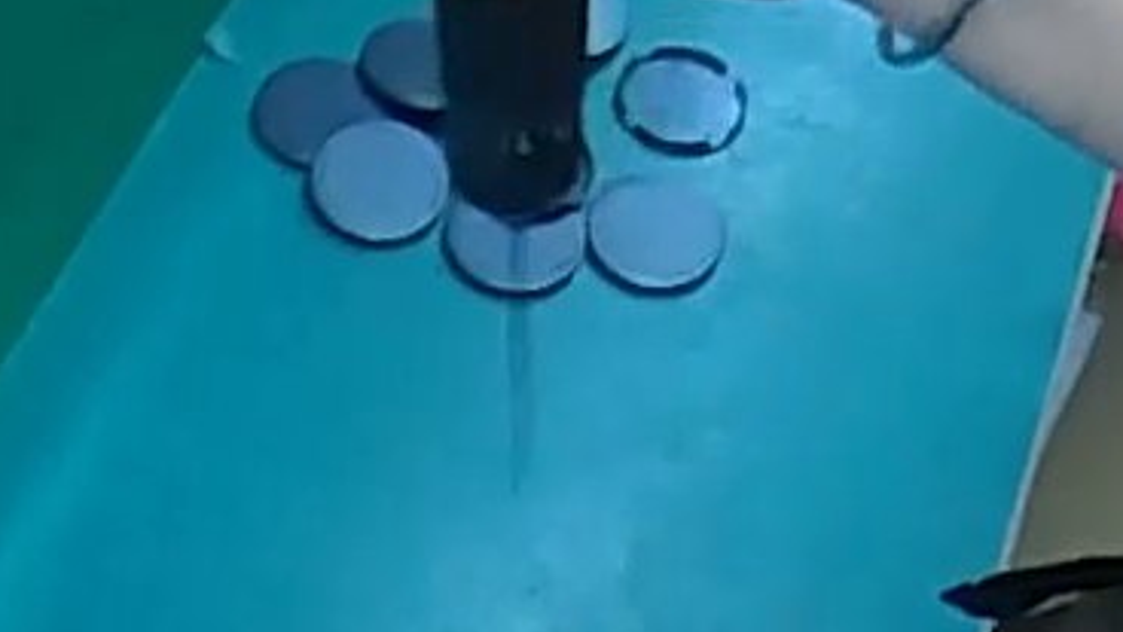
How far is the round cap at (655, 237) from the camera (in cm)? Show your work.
Endpoints: (584, 237), (725, 237)
Real size ≈ 5.2 cm
Size in pixels = 725 − 584 = 141 px
Focal length ≈ 1960 px
Depth = focal length × real size / size in pixels = 1960 × 5.2 / 141 = 72.3 cm
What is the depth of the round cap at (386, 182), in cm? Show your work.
Endpoints: (305, 182), (448, 182)
Real size ≈ 5.3 cm
Size in pixels = 448 − 305 = 143 px
Depth = focal length × real size / size in pixels = 1960 × 5.3 / 143 = 72.6 cm
